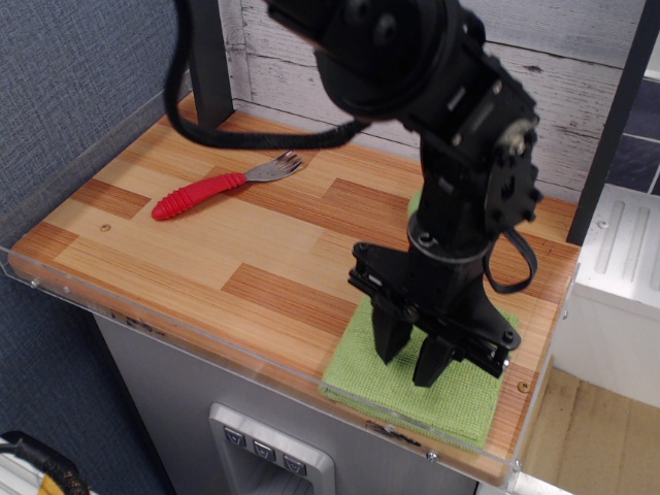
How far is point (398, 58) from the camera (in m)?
0.183
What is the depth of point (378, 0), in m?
0.169
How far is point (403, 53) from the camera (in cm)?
18.2
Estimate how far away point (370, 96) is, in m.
0.193
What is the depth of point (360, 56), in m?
0.176
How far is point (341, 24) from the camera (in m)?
0.165
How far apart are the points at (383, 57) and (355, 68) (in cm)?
1.1
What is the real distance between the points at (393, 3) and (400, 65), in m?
0.017
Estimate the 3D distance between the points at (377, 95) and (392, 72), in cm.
1.0
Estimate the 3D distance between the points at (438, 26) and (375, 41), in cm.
2.1
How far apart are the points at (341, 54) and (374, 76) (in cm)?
1.7
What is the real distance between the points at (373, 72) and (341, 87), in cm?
1.4
